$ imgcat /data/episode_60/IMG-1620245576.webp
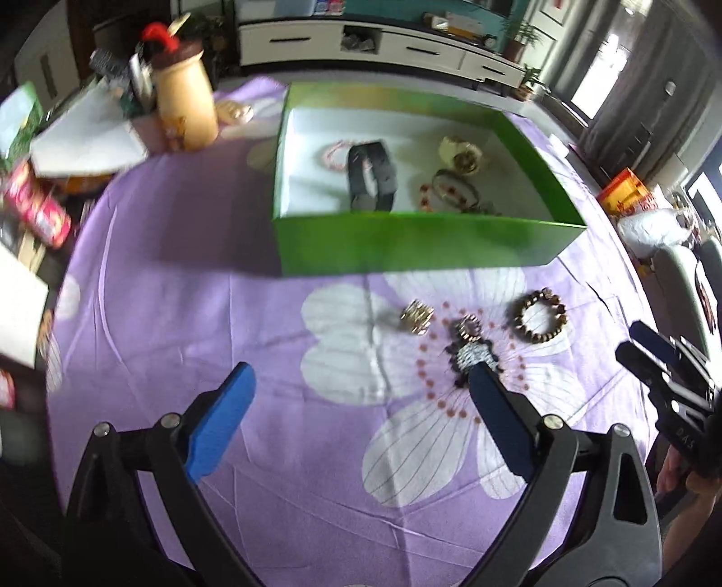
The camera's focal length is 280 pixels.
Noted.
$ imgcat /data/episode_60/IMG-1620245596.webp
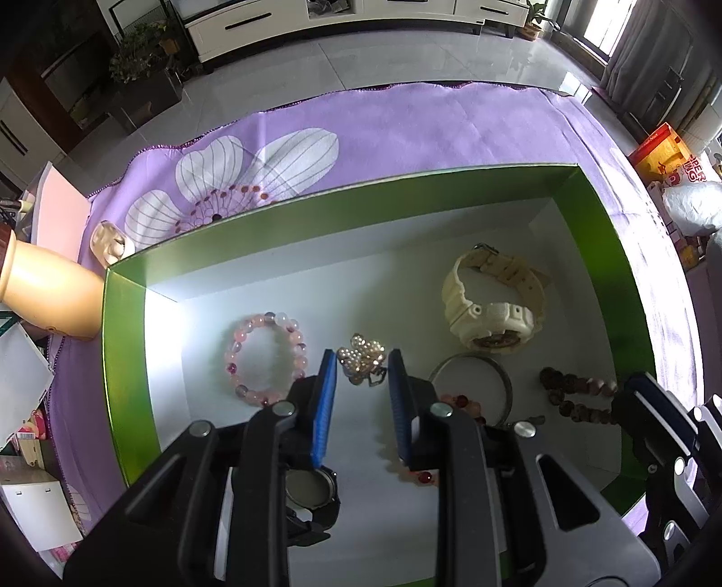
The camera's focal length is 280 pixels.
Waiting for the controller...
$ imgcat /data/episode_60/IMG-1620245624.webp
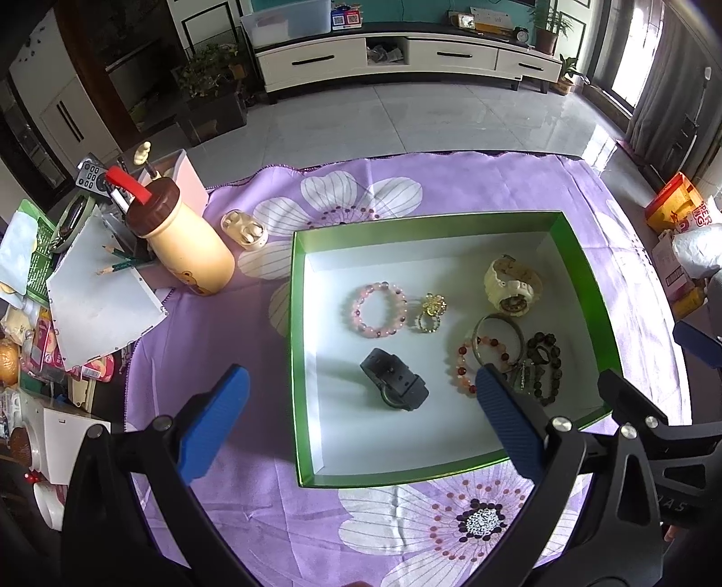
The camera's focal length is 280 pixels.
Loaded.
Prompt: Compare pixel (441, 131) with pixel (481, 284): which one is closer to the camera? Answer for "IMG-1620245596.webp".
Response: Pixel (481, 284) is closest.

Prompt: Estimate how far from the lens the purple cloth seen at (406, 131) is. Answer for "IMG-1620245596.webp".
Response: Its depth is about 8.5 inches.

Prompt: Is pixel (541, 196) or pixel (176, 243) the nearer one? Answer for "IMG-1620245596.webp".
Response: Pixel (176, 243).

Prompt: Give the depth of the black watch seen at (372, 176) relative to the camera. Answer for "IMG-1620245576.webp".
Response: Its depth is about 8.0 inches.

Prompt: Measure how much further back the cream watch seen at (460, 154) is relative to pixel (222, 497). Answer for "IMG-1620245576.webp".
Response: 5.8 inches more distance.

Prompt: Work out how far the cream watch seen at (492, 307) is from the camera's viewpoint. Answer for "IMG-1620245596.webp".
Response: Somewhere near 4.9 inches.

